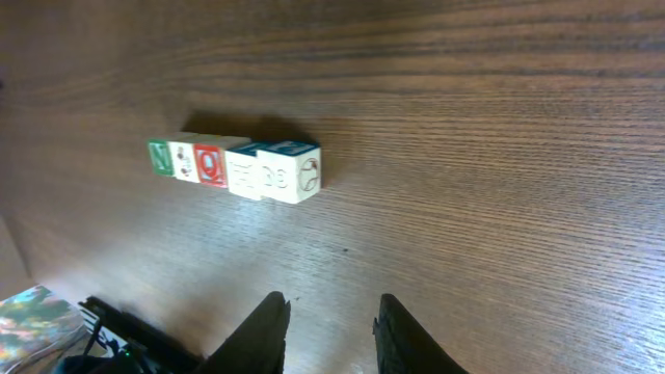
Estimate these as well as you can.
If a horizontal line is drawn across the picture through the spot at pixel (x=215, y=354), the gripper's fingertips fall above it.
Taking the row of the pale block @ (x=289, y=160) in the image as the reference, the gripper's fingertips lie below it.
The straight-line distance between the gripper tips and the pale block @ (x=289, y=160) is 117 mm.
